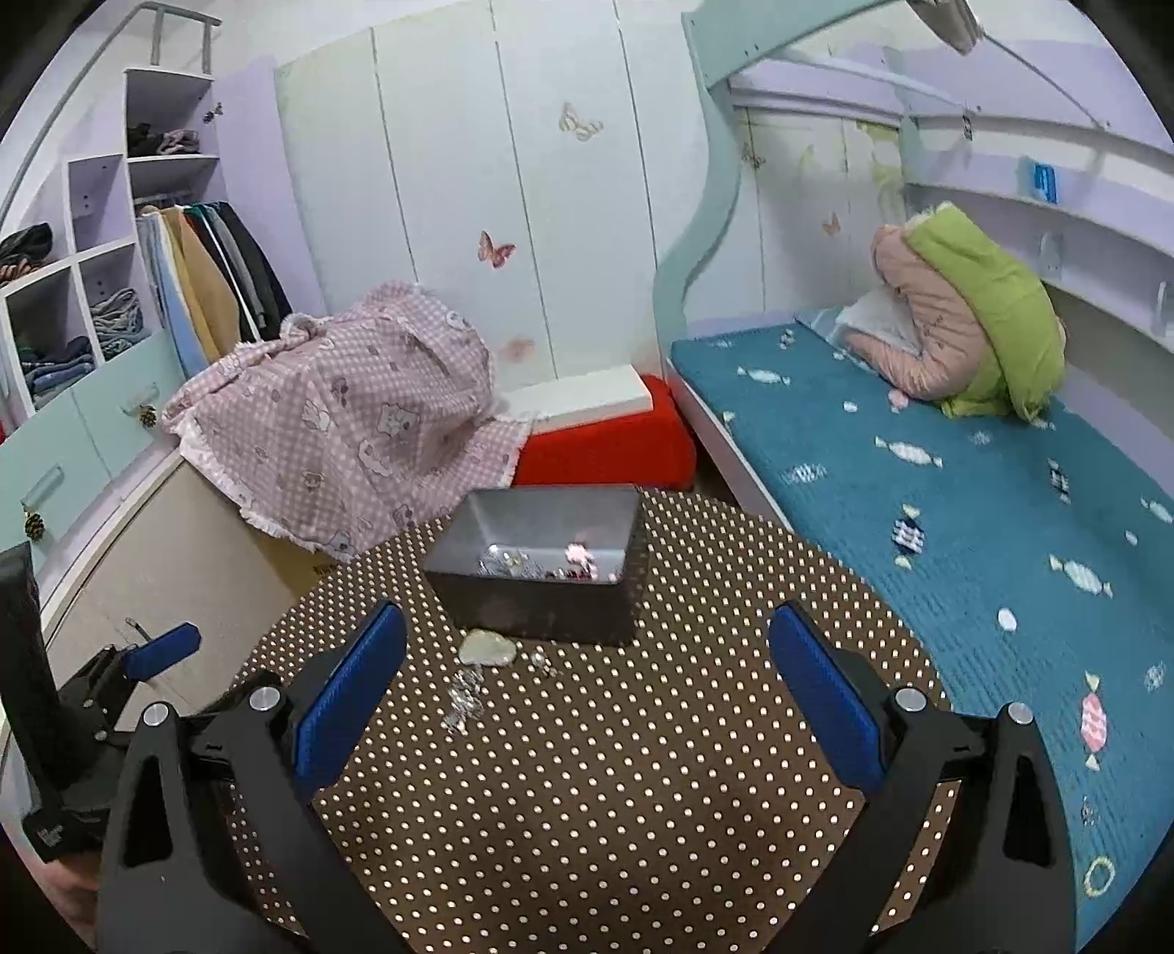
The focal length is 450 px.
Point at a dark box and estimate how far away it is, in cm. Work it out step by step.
Pixel: (536, 521)
Edge pixels: (536, 487), (536, 638)
Size in pixels = 638 - 487 = 151 px
Actual size: about 11.5 cm
Depth = focal length * actual size / size in pixels = 450 * 11.5 / 151 = 34.3 cm
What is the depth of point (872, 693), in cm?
6.6
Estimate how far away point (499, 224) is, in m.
1.275
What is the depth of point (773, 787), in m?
0.190
